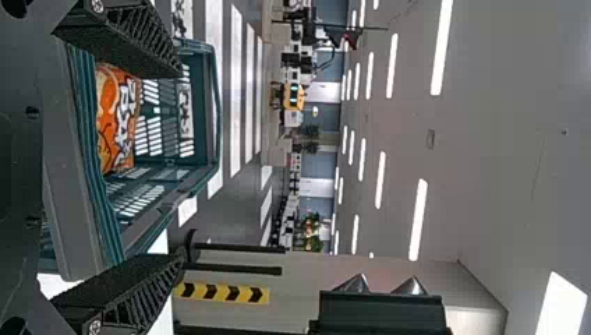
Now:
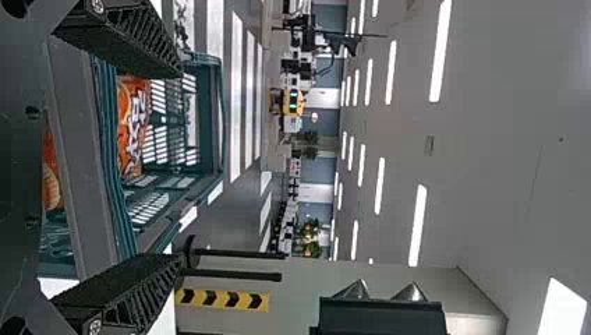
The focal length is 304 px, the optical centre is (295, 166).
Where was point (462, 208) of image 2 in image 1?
[462, 202]
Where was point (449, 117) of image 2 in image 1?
[450, 111]
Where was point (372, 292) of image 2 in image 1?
[372, 286]
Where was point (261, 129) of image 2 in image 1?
[261, 123]
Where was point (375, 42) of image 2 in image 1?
[376, 35]
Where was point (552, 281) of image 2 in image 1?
[553, 274]
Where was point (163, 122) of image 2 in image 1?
[156, 113]
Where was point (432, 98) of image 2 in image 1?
[433, 92]
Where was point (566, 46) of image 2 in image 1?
[570, 37]
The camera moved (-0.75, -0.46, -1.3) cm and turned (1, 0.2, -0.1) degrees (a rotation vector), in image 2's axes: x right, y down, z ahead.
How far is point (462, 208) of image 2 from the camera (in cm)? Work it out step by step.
In image 1: (462, 202)
Lens distortion: small
Corrected for the turn = (462, 202) rotated by (-1, -0.2, 0.1) degrees = (461, 208)
Disparity in x = 461 − 462 = -1 px, too small to triangulate
Depth ≈ 314.5 cm
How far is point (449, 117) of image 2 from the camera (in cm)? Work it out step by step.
In image 1: (450, 111)
Lens distortion: small
Corrected for the turn = (450, 111) rotated by (-1, -0.2, 0.1) degrees = (448, 117)
Disparity in x = 448 − 449 = -1 px, too small to triangulate
Depth ≈ 354.9 cm
